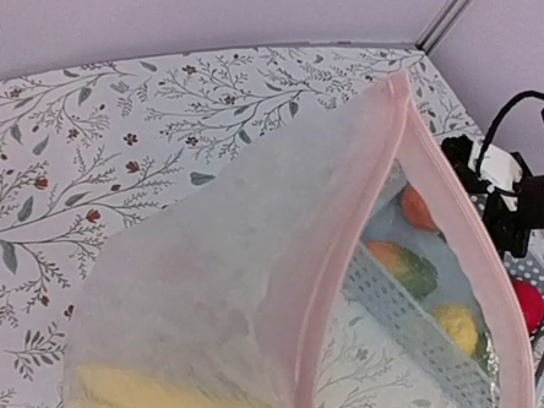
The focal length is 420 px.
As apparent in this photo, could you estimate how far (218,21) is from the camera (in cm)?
57.1

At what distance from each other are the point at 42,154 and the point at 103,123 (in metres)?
0.084

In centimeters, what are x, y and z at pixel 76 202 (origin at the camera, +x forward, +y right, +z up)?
(41.5, -20.9, 0.4)

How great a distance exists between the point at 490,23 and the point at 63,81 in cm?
74.2

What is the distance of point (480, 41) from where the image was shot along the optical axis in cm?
71.4

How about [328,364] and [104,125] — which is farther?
[104,125]

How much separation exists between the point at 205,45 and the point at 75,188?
30.6 centimetres

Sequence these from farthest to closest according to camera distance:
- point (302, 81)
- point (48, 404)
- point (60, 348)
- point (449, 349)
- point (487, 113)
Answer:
point (487, 113)
point (302, 81)
point (449, 349)
point (60, 348)
point (48, 404)

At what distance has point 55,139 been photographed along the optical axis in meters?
0.444

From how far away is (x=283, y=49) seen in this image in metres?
0.639

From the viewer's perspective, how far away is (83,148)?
1.469 feet

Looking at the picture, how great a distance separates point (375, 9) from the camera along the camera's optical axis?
677 mm

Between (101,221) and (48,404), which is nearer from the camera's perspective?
(48,404)

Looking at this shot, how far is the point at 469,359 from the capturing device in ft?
1.205

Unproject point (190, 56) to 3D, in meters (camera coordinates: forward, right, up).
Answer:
(0.569, -0.119, 0.210)

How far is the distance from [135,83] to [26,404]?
0.397 metres

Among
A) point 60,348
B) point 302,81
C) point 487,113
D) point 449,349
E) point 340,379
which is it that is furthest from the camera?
point 487,113

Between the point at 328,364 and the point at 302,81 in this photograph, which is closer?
the point at 328,364

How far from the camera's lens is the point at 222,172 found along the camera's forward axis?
47.6 centimetres

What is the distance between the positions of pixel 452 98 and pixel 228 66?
431 millimetres

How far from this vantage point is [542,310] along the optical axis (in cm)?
45.9

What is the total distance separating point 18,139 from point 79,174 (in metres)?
0.095

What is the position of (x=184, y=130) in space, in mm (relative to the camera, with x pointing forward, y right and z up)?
(502, -108, 90)
